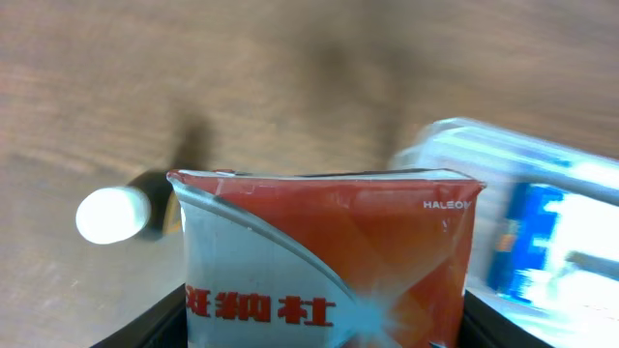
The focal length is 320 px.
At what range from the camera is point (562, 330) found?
0.295m

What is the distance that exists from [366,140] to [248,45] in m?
0.140

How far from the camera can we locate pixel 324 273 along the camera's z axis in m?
0.064

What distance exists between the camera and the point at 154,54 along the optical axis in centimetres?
28.7

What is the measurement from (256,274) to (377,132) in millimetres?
246

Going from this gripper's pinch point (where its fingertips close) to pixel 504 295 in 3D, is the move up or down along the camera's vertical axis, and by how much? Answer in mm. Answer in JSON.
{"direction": "down", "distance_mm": 72}

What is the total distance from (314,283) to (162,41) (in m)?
0.301

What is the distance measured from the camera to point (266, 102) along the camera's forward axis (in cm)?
29.0

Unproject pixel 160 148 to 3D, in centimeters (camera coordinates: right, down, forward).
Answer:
(-14.0, -2.4, 28.6)

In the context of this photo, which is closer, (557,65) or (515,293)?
(515,293)

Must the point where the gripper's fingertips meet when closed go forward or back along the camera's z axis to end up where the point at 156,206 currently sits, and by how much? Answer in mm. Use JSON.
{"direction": "forward", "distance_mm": 113}

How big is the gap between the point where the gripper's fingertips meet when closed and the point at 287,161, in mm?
201

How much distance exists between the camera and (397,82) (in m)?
0.294

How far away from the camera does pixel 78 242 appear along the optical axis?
28.2cm

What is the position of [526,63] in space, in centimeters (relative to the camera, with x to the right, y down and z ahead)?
(20.5, -10.7, 29.9)

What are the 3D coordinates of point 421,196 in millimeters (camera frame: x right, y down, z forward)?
(22, 5, 64)

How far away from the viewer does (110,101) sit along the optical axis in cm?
28.6

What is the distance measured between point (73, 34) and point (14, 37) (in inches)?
2.00

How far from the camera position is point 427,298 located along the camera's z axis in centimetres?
6.5

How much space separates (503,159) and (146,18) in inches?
14.10

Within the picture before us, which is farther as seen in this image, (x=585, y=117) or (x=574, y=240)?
(x=585, y=117)

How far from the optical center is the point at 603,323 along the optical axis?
0.278m

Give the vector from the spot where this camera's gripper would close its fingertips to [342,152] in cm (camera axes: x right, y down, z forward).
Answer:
(2.9, -5.4, 19.7)
